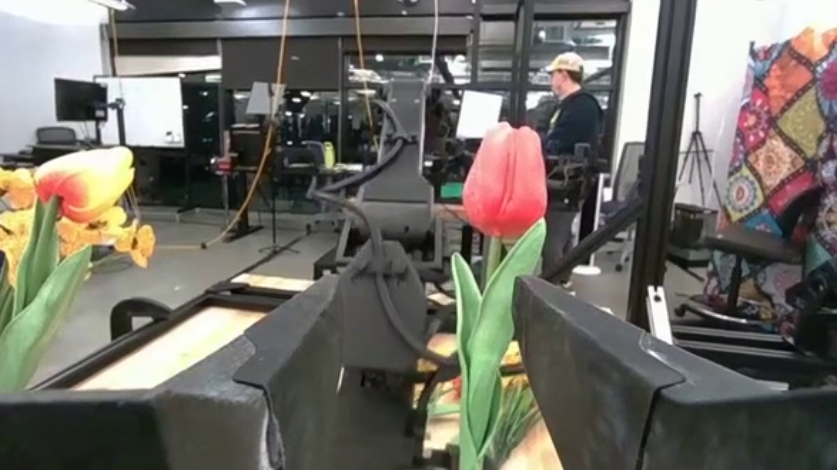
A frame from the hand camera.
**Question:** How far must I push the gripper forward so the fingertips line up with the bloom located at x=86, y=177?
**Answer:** 11.7 centimetres in the pointing direction.

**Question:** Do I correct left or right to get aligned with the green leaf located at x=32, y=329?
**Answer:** The answer is left.

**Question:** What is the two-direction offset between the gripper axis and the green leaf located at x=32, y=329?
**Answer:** Shift 16.9 centimetres to the left and 6.1 centimetres down.

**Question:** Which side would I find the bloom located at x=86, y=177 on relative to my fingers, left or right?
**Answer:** Left, I think.

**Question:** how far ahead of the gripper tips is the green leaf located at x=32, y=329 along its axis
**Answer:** It's 7.8 centimetres.

